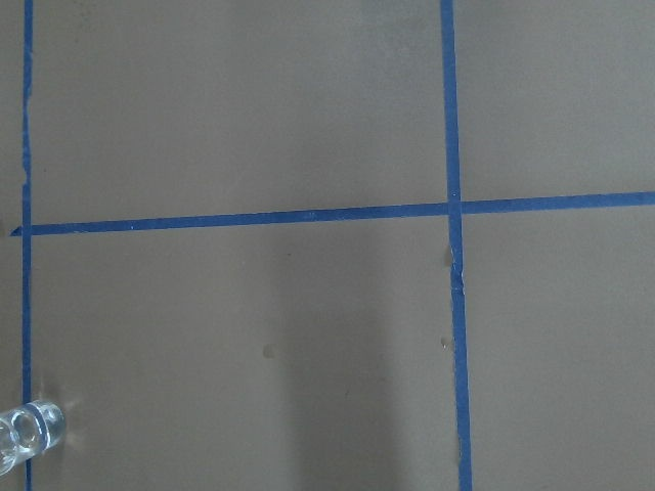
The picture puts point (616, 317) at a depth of 14.3 inches.
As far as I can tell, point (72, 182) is 17.8 inches from the camera.
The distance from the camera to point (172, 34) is 17.2 inches.
